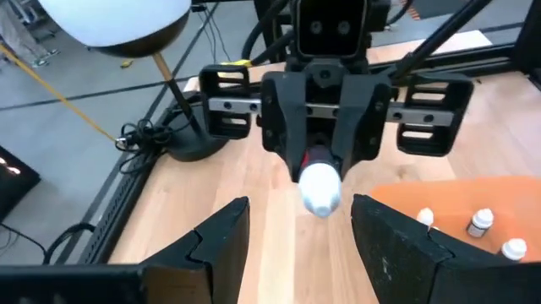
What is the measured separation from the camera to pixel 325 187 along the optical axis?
0.352ft

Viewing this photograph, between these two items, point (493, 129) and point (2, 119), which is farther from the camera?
point (2, 119)

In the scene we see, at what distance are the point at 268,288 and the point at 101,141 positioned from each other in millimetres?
2493

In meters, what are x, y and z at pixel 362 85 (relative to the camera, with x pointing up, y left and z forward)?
(0.044, -0.056, 0.172)

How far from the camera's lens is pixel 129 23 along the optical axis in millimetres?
348

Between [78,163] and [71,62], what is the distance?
2.747 meters

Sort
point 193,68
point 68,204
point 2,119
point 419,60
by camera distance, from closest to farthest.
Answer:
point 419,60 < point 68,204 < point 193,68 < point 2,119

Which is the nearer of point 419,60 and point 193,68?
point 419,60

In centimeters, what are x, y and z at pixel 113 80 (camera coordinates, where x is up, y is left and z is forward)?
(87.8, 187.5, 319.7)

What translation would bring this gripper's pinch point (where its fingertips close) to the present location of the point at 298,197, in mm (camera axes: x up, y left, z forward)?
(-47, -31, 324)

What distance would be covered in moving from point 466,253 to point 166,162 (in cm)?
57.0

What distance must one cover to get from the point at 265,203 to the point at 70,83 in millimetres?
4105

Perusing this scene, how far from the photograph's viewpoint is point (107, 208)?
511 millimetres

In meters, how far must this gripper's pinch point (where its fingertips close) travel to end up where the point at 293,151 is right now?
0.040

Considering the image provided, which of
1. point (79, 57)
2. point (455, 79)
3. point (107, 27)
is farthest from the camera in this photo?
point (79, 57)

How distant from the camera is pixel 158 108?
253.4cm

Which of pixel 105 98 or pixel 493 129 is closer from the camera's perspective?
pixel 493 129

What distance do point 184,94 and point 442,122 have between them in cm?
63.7

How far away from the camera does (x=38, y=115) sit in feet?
9.904

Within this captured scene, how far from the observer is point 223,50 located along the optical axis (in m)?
3.026

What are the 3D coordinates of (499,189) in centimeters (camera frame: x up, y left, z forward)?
(-4.0, -26.5, 31.8)

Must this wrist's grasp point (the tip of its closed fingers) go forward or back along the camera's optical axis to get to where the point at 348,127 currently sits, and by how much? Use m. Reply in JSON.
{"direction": "forward", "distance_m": 0.048}

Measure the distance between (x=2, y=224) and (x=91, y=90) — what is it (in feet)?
5.816

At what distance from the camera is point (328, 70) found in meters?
0.197

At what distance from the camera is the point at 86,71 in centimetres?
362.9

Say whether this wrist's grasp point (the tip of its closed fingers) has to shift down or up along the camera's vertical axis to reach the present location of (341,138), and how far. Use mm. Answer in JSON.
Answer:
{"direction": "up", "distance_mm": 28}

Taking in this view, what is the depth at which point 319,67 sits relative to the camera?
0.197m
